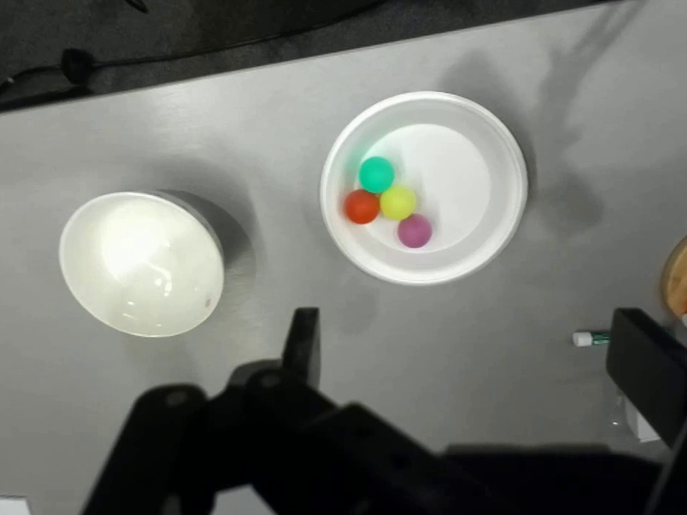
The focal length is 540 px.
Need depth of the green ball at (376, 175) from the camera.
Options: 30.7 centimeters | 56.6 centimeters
56.6 centimeters
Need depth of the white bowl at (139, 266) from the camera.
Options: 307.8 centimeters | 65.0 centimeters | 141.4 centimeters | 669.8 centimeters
65.0 centimeters
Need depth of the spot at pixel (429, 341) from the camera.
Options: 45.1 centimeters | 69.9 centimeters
69.9 centimeters
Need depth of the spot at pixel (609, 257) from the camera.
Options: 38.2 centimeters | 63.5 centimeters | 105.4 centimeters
63.5 centimeters
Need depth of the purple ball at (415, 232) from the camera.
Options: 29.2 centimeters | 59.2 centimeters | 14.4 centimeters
59.2 centimeters
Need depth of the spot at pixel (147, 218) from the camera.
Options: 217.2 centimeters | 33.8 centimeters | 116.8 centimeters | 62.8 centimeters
62.8 centimeters
